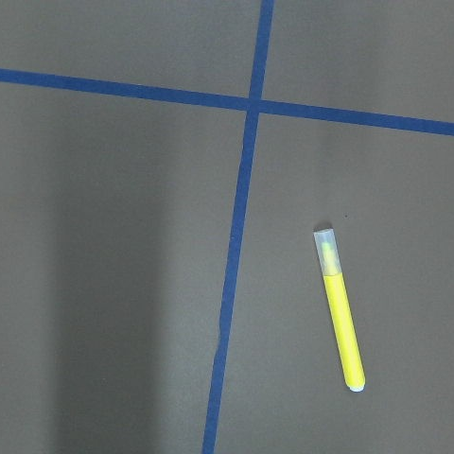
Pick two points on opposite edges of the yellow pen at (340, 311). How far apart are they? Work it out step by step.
Physical size ~ 13.4 cm
Edges: (322, 227), (357, 390)
Apparent size = sqrt((357 - 322)**2 + (390 - 227)**2) = 167 px
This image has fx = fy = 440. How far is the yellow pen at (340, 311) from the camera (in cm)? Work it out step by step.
Depth = focal length * physical size / apparent size = 440 * 13.4 / 167 = 35.3 cm
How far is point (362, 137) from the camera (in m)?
0.336
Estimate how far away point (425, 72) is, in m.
0.332
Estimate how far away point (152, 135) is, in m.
0.337
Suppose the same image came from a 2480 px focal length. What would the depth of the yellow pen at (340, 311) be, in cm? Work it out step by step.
Depth = focal length * physical size / apparent size = 2480 * 13.4 / 167 = 199.0 cm
